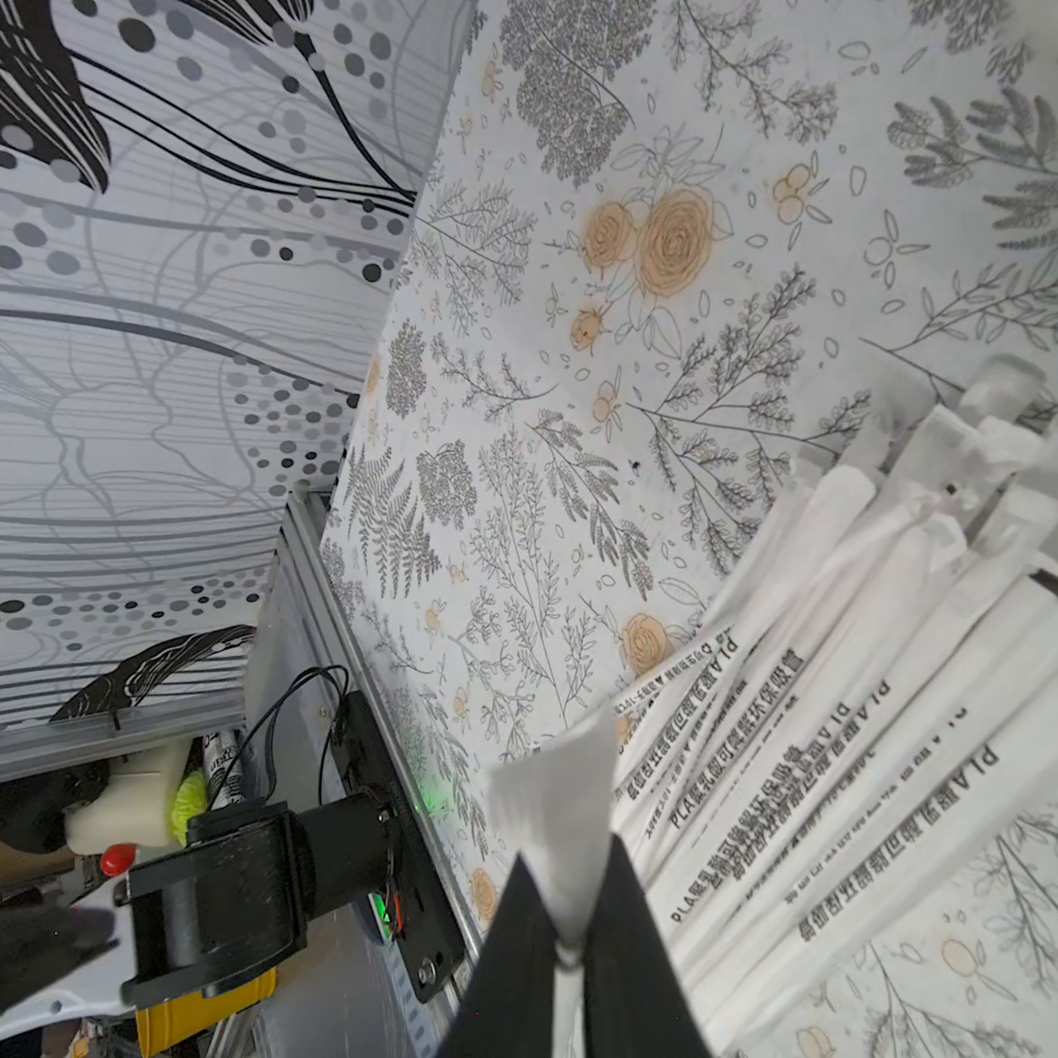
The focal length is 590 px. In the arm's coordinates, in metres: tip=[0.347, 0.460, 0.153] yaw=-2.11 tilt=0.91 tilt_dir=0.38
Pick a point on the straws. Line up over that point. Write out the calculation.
Straws: pixel (875, 698)
Going straight down, the gripper lands at: (867, 720)
Offset right in the picture ≈ 0.002 m
Offset up in the picture ≈ 0.006 m
Picture right, in the arm's axes = (cos(yaw), sin(yaw)) = (cos(-2.11), sin(-2.11)) = (-0.513, -0.858)
Picture up, in the arm's axes = (-sin(yaw), cos(yaw)) = (0.858, -0.513)
Move = offset right × picture right + offset up × picture up = 0.002 × (-0.513, -0.858) + 0.006 × (0.858, -0.513) = (0.004, -0.005) m
New position = tip + move = (0.347, 0.460) + (0.004, -0.005) = (0.351, 0.455) m
Length of the move = √(0.004² + (-0.005)²) = 0.006 m
Lined up before the move (within 0.02 m)? 0.006 < 0.02, so yes
